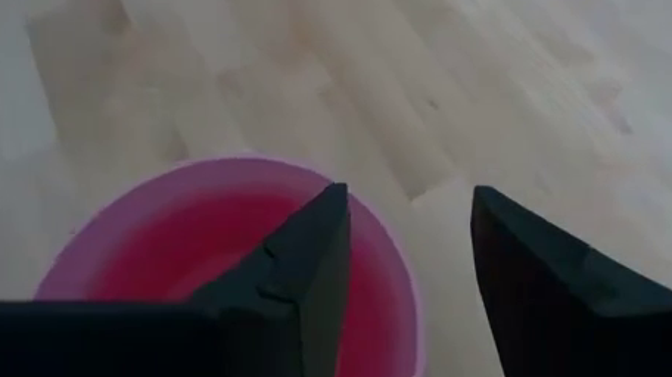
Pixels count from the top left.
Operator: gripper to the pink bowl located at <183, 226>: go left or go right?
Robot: Left.
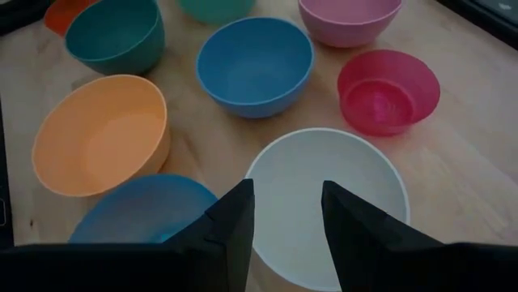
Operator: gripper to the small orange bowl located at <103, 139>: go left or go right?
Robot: Left.
